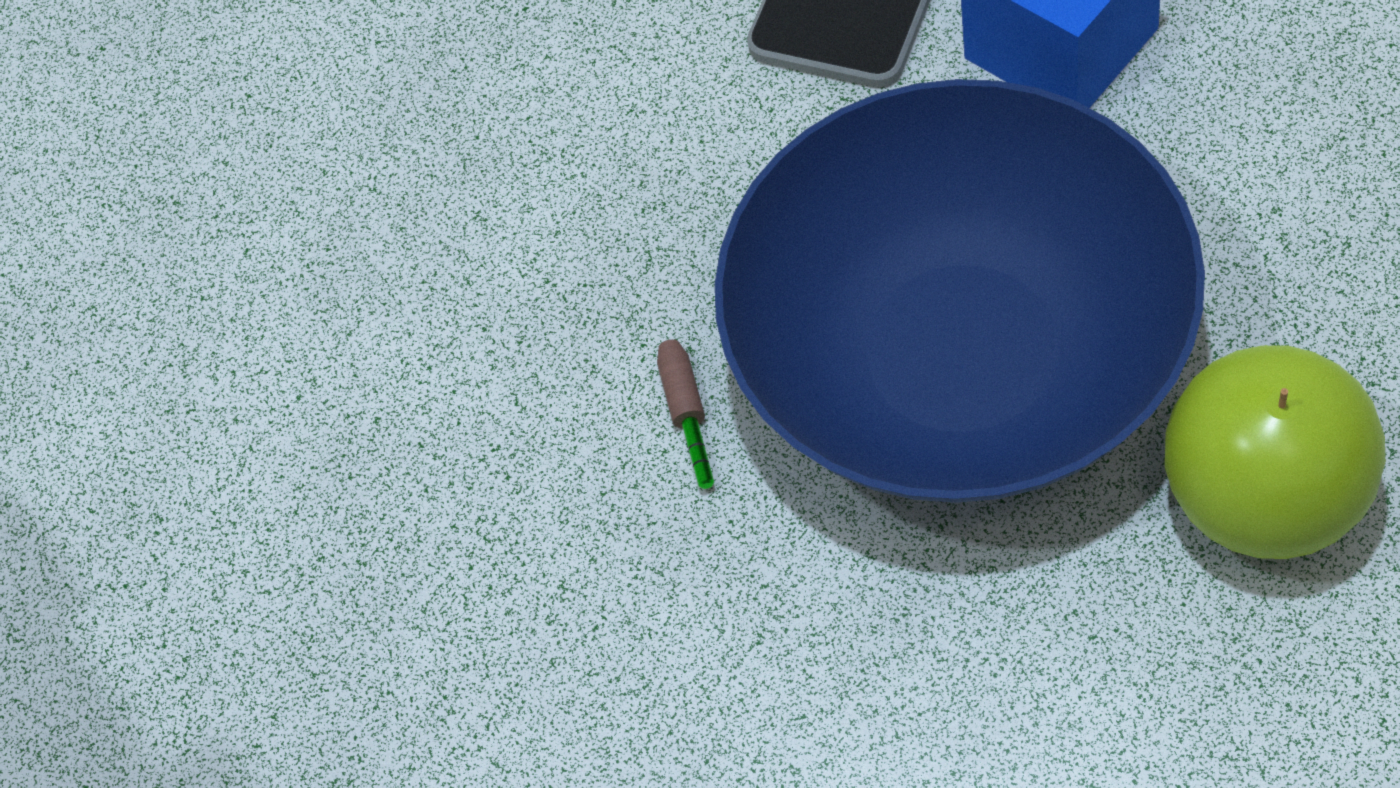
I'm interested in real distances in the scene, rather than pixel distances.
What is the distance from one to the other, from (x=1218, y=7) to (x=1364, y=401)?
0.747ft

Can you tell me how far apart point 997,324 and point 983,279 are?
2.1cm

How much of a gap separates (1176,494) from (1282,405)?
0.178ft

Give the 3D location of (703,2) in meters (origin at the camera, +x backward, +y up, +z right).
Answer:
(-0.986, 0.170, 0.002)

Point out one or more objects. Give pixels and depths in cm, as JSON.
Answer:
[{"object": "bowl", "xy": [959, 289], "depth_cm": 89.6}]

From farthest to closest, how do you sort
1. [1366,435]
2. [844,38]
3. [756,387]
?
1. [844,38]
2. [756,387]
3. [1366,435]

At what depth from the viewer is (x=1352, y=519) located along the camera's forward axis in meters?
0.790

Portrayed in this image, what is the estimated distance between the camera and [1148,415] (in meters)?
0.801

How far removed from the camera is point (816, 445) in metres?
0.839

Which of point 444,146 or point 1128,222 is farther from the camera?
point 444,146

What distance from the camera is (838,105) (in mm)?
951

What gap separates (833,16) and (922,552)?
0.248 metres

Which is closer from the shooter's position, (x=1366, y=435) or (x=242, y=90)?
(x=1366, y=435)

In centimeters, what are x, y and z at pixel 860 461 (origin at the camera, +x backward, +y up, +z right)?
(-84.5, -2.5, 6.0)

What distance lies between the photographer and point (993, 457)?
85.4 cm

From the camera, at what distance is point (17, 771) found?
2.816ft

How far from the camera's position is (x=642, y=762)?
0.825 meters

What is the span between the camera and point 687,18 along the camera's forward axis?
98.3 cm
